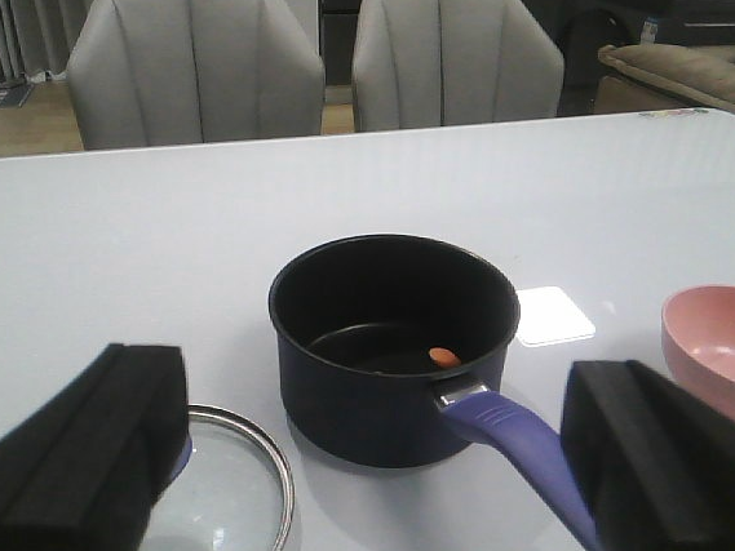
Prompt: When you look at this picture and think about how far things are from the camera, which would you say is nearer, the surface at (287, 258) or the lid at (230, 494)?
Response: the lid at (230, 494)

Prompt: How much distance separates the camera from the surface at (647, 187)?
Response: approximately 31.4 in

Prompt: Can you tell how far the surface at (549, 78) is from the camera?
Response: approximately 49.9 in

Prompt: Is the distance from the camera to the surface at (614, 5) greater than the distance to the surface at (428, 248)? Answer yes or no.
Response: yes

